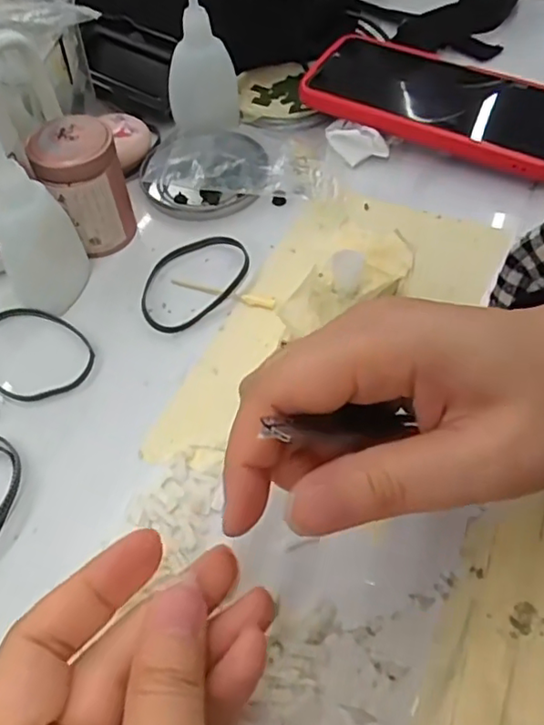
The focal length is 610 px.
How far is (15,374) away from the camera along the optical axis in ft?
0.969

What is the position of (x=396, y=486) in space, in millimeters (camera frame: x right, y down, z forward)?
(34, 33, 170)

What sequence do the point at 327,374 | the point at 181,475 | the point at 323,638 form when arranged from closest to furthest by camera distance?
the point at 327,374 → the point at 323,638 → the point at 181,475

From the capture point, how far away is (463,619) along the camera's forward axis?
227mm

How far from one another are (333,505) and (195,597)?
0.155 ft

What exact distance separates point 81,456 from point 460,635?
16.6 cm

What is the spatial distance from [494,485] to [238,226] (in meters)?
0.219

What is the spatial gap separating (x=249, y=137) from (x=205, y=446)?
21.8 centimetres

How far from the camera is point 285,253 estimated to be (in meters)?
0.338

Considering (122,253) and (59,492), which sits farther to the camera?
(122,253)

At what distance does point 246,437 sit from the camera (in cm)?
17.9

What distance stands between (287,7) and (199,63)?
97 millimetres

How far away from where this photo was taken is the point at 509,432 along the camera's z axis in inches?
6.73

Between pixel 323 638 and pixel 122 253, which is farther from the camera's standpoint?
pixel 122 253

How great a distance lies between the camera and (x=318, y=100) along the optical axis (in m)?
0.378

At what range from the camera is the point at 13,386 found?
29.1 centimetres

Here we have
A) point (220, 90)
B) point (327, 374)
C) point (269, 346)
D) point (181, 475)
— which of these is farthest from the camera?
point (220, 90)

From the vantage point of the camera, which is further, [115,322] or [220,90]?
[220,90]

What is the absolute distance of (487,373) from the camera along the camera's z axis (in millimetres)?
172

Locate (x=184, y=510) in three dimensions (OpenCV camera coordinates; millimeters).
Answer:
(-36, 60, 251)

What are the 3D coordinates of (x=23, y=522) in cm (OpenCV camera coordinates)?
(-10.4, 6.7, 25.3)

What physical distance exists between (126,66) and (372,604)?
397mm

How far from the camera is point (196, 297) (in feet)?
1.046
